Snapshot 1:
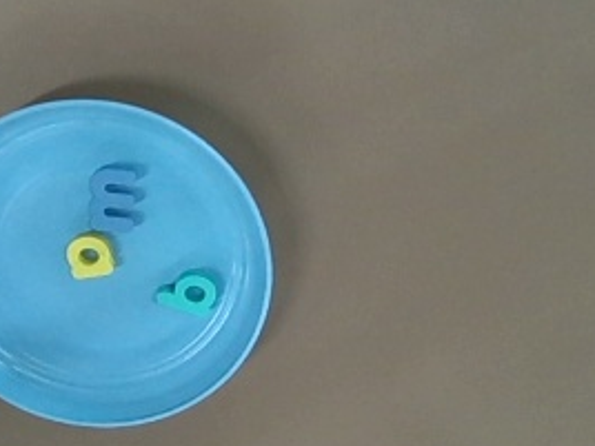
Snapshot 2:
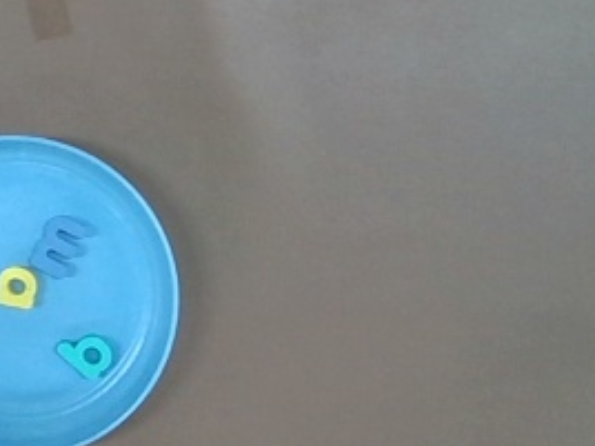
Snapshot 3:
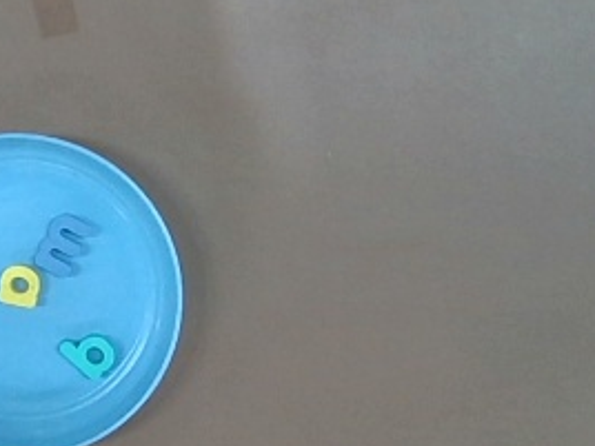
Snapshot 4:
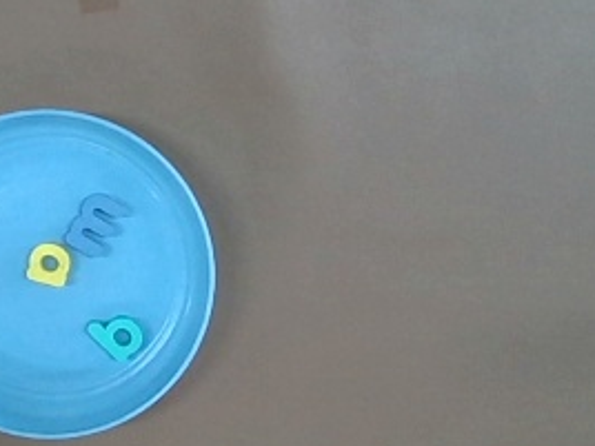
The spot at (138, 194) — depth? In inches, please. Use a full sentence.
The range from the camera to the spot at (138, 194) is 20.3 in.
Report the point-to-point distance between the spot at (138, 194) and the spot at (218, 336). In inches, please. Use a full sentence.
Measured point to point, the spot at (138, 194) and the spot at (218, 336) are 4.0 in apart.
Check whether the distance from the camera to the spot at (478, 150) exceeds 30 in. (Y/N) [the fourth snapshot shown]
N.
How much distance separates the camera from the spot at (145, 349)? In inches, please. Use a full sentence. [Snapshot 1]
The depth of the spot at (145, 349) is 19.9 in.
